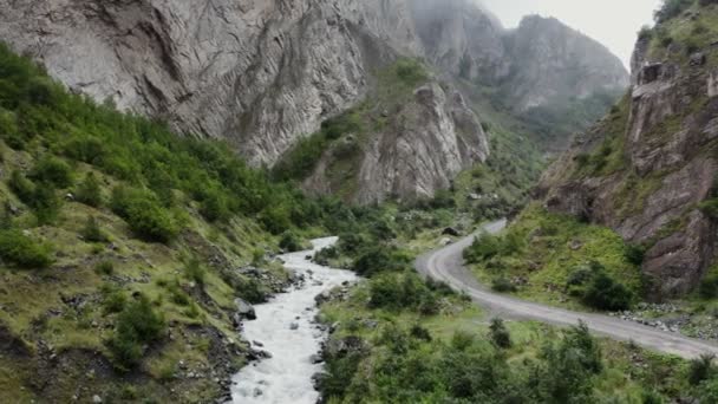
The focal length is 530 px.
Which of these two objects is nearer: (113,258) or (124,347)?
(124,347)

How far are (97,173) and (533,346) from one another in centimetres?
3429

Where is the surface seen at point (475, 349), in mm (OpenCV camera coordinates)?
(5858, 7405, 26641)

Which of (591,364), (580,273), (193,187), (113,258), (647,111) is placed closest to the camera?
(591,364)

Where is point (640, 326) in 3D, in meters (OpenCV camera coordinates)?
(16.29, 7.21, 30.59)

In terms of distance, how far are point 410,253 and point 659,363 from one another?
4229cm

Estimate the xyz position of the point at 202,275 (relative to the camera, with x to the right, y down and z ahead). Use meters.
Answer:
(-10.54, 4.97, 35.62)

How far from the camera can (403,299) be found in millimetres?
37562

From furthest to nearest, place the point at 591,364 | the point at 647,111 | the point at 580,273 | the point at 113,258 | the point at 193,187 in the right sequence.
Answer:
1. the point at 193,187
2. the point at 647,111
3. the point at 580,273
4. the point at 113,258
5. the point at 591,364

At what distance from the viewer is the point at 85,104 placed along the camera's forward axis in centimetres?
5559

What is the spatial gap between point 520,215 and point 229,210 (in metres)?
33.2

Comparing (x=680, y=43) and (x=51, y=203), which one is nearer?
(x=51, y=203)

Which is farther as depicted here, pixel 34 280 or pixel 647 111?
pixel 647 111

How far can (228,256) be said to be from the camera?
46.5 m

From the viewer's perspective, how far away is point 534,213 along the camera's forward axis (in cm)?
5638

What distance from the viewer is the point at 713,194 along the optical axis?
3597 cm

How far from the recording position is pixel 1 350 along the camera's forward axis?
2105 cm

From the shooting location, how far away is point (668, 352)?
25.0 metres

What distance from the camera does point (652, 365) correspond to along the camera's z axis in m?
24.0

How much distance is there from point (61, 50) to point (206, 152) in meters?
22.0

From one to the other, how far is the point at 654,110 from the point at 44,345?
4730 centimetres

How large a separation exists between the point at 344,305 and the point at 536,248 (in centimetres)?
2018

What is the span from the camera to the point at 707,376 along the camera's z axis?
21.0 meters
